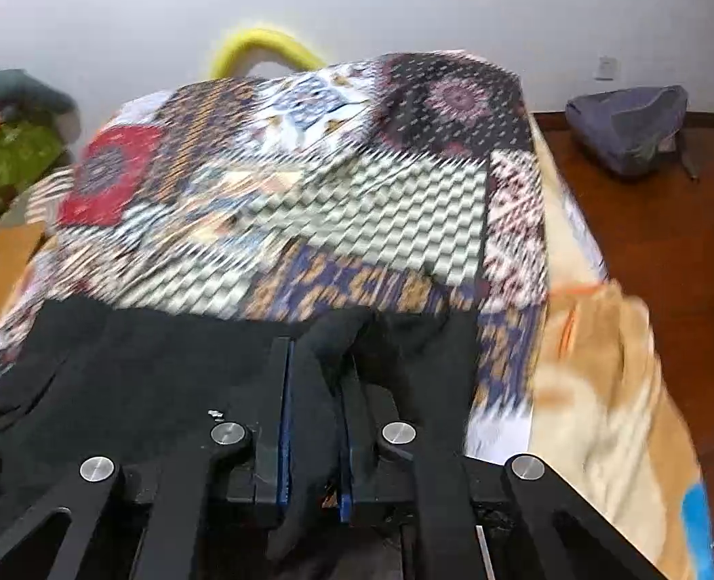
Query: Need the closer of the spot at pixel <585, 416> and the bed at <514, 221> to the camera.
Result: spot at pixel <585, 416>
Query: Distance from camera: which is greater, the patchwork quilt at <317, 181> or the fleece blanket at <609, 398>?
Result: patchwork quilt
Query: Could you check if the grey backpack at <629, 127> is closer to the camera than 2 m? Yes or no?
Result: yes
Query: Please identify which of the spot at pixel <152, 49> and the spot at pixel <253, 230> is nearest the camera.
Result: spot at pixel <253, 230>
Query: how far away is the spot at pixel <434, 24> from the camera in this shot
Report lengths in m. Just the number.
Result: 1.133
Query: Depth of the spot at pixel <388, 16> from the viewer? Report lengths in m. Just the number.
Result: 1.119
